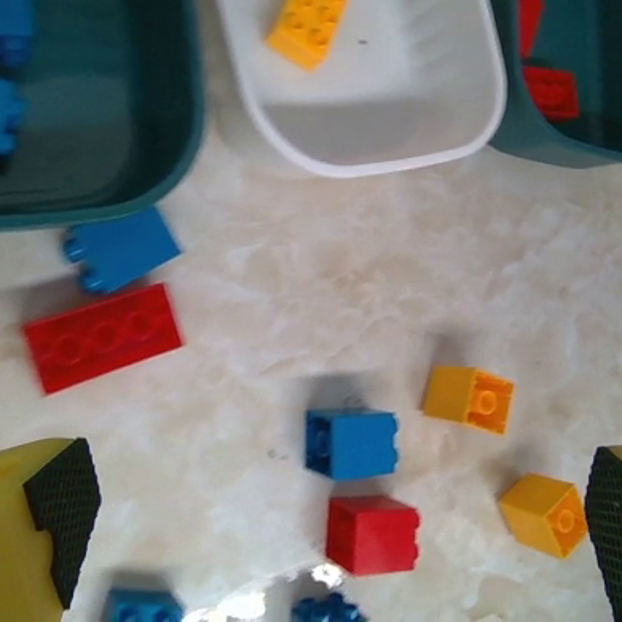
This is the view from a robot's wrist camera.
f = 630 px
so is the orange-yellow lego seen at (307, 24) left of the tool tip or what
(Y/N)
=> Y.
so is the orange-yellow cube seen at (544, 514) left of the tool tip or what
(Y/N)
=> N.
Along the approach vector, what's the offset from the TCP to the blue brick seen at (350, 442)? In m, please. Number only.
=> 0.174
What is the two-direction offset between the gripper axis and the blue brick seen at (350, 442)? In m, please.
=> right by 0.004 and down by 0.159
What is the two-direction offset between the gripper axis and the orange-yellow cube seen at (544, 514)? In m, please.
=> right by 0.119 and down by 0.231
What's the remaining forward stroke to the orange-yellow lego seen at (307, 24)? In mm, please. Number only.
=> 297
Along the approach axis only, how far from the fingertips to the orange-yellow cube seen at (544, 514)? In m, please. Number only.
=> 0.191
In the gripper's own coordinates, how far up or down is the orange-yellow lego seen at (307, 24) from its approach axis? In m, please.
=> up by 0.029
